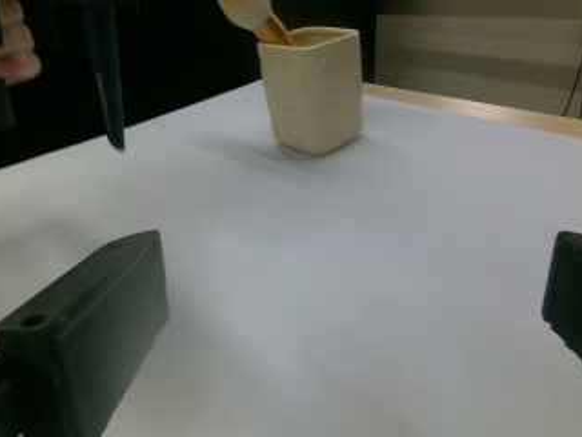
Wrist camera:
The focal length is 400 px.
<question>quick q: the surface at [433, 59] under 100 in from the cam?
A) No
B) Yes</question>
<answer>B) Yes</answer>
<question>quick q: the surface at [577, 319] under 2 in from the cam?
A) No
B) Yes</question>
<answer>A) No</answer>
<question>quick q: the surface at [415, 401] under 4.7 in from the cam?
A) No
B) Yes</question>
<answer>A) No</answer>
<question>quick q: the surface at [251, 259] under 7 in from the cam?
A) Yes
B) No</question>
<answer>B) No</answer>
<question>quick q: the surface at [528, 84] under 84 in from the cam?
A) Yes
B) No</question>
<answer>A) Yes</answer>
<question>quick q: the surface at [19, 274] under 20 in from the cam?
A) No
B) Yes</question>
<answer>B) Yes</answer>
